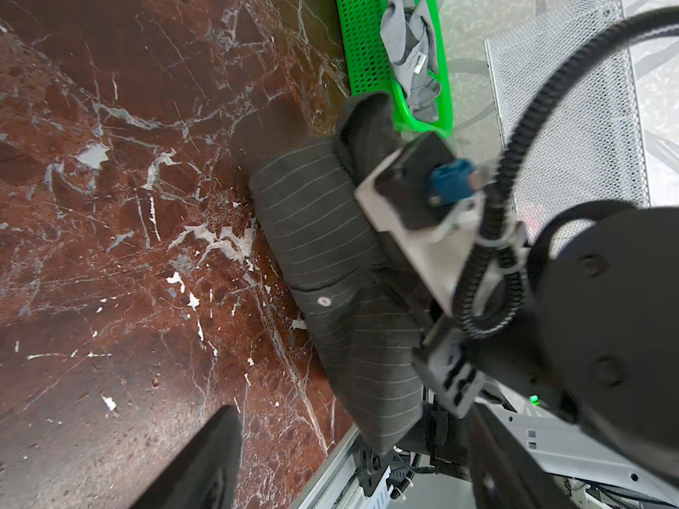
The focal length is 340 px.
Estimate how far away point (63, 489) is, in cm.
20.4
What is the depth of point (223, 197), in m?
0.33
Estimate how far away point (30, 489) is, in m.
0.19
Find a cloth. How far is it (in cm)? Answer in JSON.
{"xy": [360, 296], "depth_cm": 30.1}
